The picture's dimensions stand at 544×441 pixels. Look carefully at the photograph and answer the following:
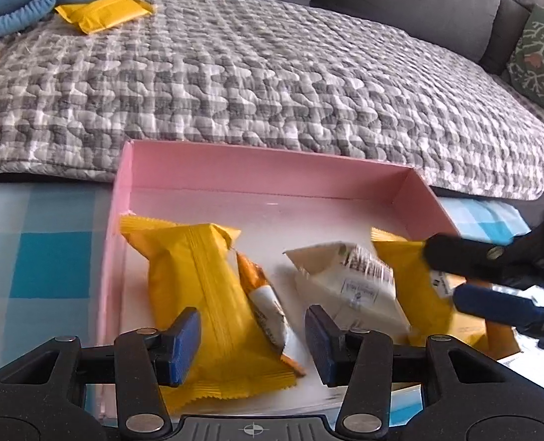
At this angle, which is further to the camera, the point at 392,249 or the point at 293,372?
the point at 392,249

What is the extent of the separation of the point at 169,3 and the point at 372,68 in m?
0.358

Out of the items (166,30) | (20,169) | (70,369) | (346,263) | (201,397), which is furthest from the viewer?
(166,30)

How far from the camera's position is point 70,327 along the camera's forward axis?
188 mm

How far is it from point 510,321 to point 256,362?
0.138m

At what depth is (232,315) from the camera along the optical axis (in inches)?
6.94

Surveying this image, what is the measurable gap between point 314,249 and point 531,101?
1.026 meters

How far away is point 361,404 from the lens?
0.218 feet

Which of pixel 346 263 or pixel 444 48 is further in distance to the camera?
pixel 444 48

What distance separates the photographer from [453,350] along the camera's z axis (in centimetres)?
8.5

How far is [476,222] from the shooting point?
1.239 feet

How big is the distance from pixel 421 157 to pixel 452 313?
0.204m

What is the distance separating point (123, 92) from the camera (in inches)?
11.22

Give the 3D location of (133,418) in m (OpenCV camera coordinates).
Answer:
(-0.026, 0.038, 0.060)

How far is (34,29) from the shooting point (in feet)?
1.269

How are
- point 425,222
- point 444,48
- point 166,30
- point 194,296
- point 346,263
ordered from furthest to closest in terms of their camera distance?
point 444,48, point 166,30, point 425,222, point 346,263, point 194,296

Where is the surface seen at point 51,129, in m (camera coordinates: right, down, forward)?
(-0.175, -0.074, 0.254)

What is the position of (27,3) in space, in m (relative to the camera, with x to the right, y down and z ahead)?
(-0.340, -0.311, 0.373)

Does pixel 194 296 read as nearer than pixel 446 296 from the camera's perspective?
Yes

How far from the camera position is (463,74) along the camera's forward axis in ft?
2.333

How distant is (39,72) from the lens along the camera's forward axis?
11.03 inches

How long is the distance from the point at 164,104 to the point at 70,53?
135 mm

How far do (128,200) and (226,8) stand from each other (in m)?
0.460
